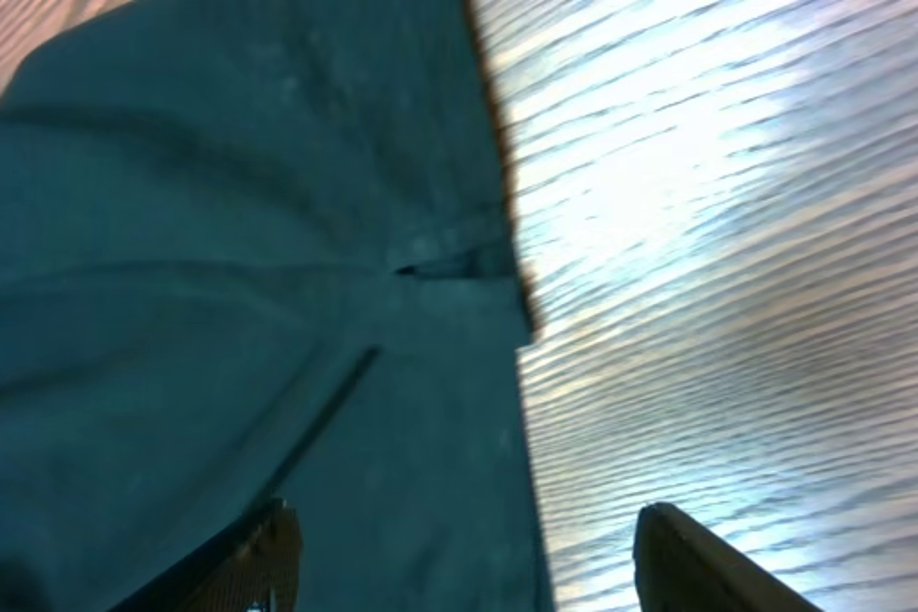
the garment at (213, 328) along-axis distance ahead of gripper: 0.158 meters
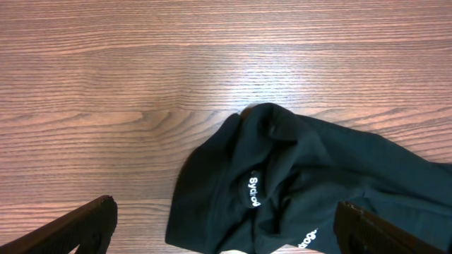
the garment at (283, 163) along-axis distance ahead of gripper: 0.155 meters
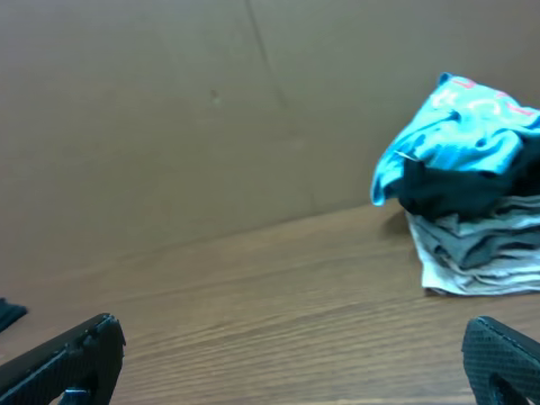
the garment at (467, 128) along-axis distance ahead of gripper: 0.294 meters
